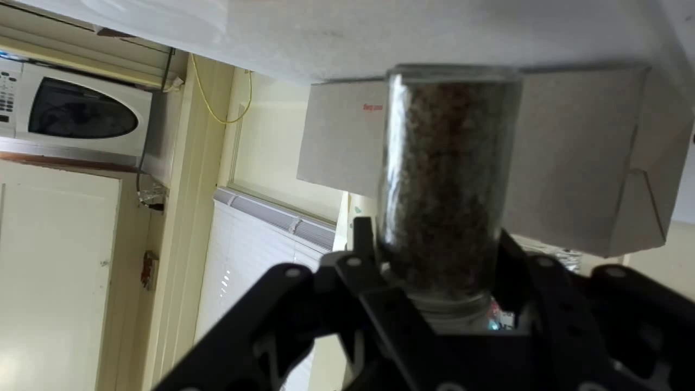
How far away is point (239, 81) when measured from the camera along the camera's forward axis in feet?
4.352

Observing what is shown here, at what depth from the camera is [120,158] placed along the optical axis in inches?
59.15

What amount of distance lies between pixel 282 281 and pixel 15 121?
5.312 feet

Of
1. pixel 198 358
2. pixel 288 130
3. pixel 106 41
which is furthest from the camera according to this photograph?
pixel 106 41

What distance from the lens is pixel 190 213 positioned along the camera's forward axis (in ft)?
4.499

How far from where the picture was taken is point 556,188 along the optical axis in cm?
17.1

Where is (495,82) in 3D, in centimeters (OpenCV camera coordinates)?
(4.1, -3.2, 11.2)

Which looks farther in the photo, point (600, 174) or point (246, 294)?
point (600, 174)

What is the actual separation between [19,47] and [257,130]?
71.0 cm

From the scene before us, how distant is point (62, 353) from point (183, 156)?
836mm

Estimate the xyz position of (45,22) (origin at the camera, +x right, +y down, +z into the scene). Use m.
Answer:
(-0.893, -0.511, 1.168)

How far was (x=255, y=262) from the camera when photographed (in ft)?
3.605

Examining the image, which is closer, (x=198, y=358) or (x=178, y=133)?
(x=198, y=358)

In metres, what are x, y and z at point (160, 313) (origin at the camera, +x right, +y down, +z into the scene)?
(-0.664, 0.407, 1.397)

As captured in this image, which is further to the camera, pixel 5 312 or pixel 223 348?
pixel 5 312

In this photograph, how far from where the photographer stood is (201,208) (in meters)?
1.383

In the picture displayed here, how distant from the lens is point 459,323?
12.8 centimetres

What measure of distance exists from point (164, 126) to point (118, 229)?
0.409m

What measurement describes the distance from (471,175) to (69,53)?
58.39 inches

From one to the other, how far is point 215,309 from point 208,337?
1339 millimetres

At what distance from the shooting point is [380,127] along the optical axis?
0.799ft

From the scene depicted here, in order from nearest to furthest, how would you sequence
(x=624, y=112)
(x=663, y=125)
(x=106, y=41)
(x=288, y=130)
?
(x=624, y=112) < (x=663, y=125) < (x=288, y=130) < (x=106, y=41)

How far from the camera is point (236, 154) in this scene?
1321 millimetres
